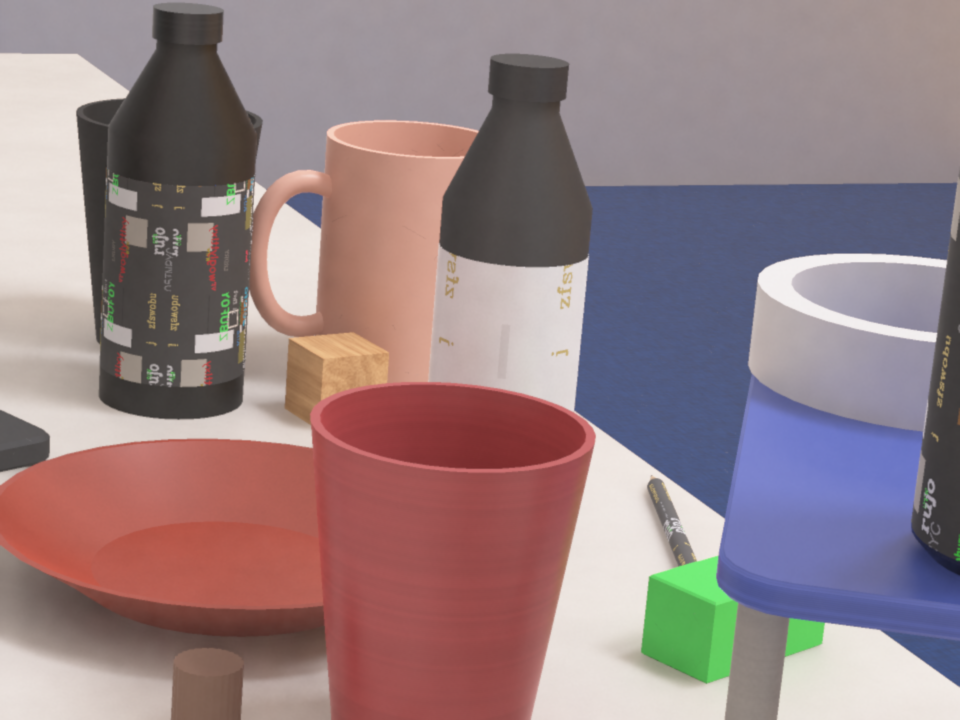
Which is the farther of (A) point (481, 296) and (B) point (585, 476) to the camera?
(A) point (481, 296)

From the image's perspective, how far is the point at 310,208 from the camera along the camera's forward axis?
15.067ft

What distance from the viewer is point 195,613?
798mm

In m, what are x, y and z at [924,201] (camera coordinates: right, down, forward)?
(0.936, -0.334, 5.104)

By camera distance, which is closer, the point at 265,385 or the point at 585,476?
the point at 585,476

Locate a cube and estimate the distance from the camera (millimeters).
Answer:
(330, 369), 1044 millimeters

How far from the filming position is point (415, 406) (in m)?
0.77

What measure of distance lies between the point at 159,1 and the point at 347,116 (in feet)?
1.46

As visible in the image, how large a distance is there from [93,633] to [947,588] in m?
0.38

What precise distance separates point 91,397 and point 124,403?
0.98 inches

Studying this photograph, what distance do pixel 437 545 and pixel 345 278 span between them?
1.310 ft

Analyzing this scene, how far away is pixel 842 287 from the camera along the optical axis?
0.69m

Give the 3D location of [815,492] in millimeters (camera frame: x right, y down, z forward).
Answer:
(79, 31, 571)

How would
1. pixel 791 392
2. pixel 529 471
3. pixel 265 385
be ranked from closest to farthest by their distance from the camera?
pixel 791 392 < pixel 529 471 < pixel 265 385

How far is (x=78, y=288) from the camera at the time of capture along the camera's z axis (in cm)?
124.0

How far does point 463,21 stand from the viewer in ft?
15.67

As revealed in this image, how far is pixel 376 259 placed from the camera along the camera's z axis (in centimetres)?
107.7

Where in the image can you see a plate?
[177,532]

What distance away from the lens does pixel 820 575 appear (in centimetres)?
51.8
